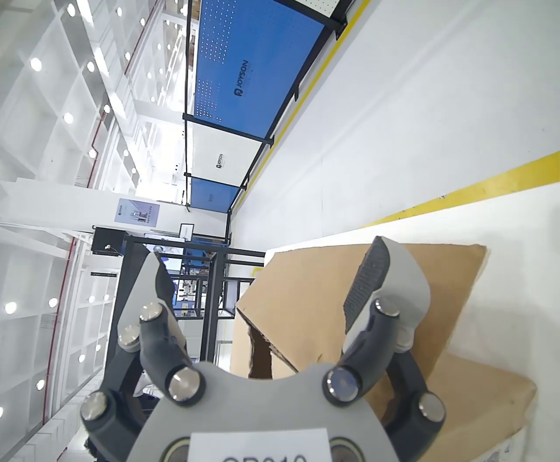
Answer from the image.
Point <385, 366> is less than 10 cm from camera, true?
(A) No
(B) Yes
B

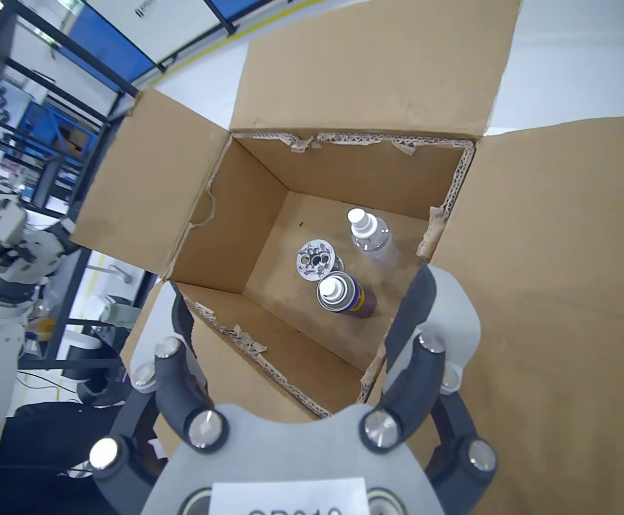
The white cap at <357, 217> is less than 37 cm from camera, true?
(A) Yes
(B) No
A

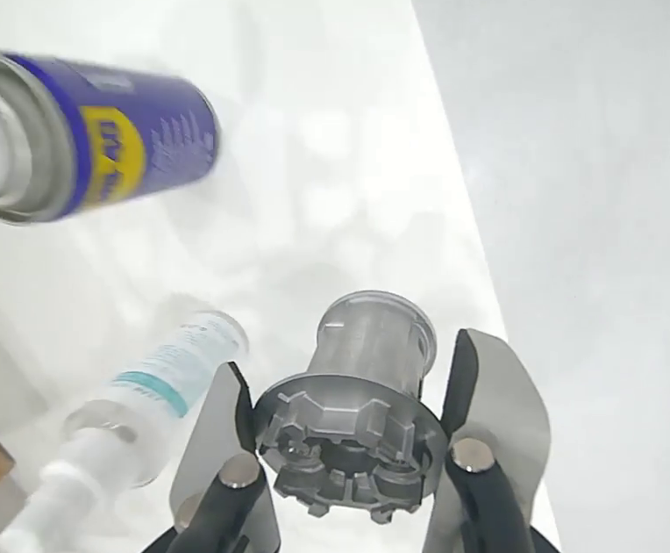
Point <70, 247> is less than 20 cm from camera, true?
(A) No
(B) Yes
A

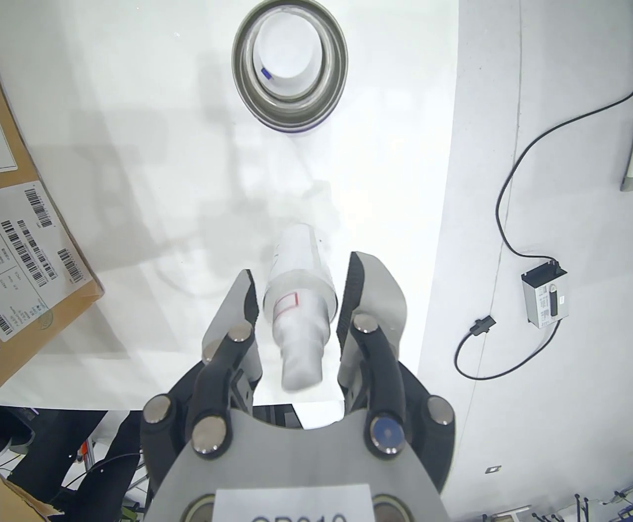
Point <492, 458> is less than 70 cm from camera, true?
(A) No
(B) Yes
A

